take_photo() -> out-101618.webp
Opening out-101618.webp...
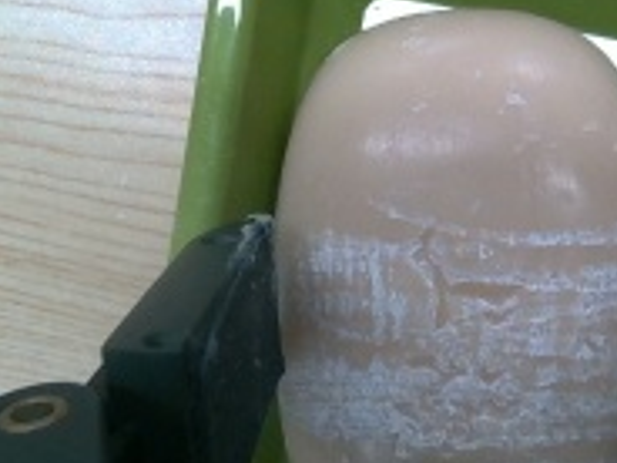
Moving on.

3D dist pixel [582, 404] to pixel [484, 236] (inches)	0.9
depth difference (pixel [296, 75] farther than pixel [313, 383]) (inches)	1.2
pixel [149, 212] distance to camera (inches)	5.5
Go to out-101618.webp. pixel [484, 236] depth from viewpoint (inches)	3.0
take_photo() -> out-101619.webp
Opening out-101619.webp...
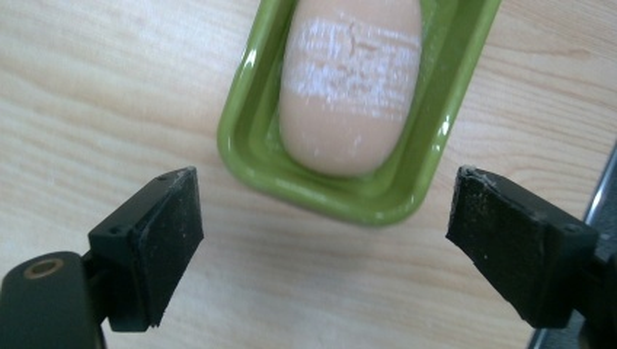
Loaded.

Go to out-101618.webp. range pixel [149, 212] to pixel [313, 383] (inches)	2.5
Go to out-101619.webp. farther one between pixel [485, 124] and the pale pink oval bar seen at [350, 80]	pixel [485, 124]
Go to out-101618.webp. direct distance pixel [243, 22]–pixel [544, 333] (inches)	2.3
